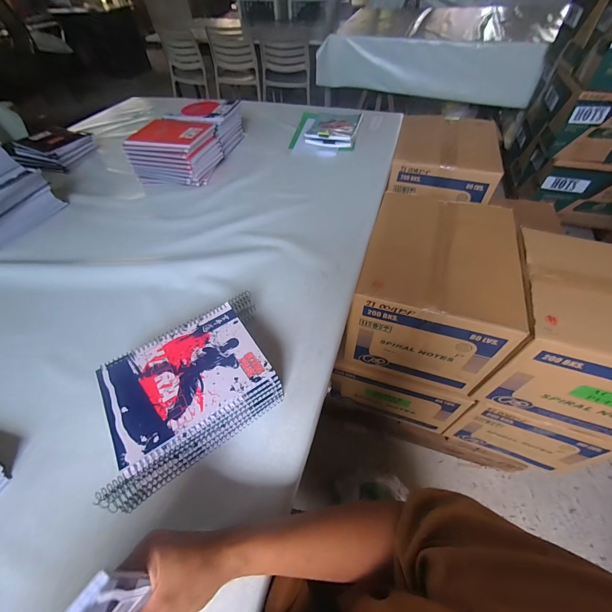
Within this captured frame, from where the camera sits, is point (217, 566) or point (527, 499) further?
point (527, 499)

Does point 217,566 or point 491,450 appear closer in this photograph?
point 217,566

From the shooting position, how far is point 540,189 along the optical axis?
168.4 cm

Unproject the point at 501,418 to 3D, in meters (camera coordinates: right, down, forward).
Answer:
(0.510, 0.292, 0.767)

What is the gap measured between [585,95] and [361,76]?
1.436 meters

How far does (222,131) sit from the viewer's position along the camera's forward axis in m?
0.865

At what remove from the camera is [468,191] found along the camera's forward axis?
0.956 metres

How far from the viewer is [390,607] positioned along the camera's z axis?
0.781 feet

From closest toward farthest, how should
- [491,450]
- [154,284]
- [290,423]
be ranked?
[290,423]
[154,284]
[491,450]

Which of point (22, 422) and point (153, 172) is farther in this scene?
point (153, 172)

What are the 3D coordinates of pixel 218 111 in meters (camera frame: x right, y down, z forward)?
(-0.264, -0.583, 0.882)

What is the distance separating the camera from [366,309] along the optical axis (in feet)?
2.077

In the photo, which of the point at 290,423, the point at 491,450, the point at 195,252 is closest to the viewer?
the point at 290,423

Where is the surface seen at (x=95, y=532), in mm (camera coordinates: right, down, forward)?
(-246, 265, 343)

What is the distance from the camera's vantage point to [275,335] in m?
0.498

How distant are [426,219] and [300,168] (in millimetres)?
392

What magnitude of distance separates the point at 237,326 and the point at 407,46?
7.773 feet

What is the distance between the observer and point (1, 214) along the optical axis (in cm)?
67.3

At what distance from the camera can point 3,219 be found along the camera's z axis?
0.683m

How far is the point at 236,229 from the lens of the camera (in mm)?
677

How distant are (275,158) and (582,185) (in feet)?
5.613

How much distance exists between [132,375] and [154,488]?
0.141m

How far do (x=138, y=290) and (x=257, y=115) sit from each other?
36.23 inches
